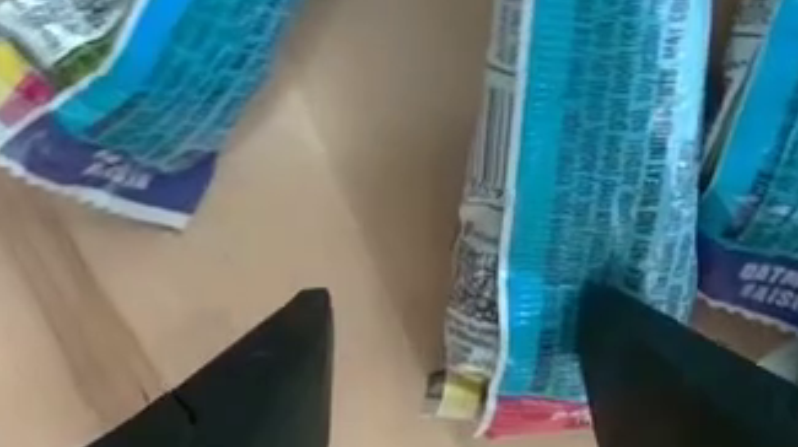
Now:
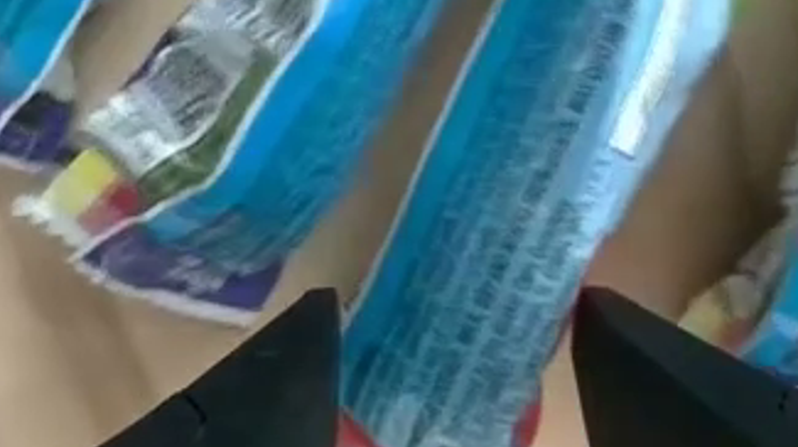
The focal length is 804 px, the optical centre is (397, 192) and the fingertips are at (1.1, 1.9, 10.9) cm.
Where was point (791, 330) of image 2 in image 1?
[732, 205]
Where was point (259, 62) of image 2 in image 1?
out of view
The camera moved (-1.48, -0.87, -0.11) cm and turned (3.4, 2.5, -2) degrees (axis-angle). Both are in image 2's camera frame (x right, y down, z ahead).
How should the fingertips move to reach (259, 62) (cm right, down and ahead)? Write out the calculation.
In image 1: out of view, so can't triangulate
Estimated depth ≈ 9.6 cm
Right of the camera = (x - centre x) × depth / focal length = (259 - 397) × 9.6 / 804 = -1.6 cm
Down from the camera = (y - centre y) × depth / focal length = (62 - 192) × 9.6 / 804 = -1.6 cm
Offset = (right, down, depth) - fingertips = (-1.6, -1.6, 9.6) - (1.1, 1.9, 10.9) = (-2.7, -3.5, -1.3) cm
Between the fingers? no
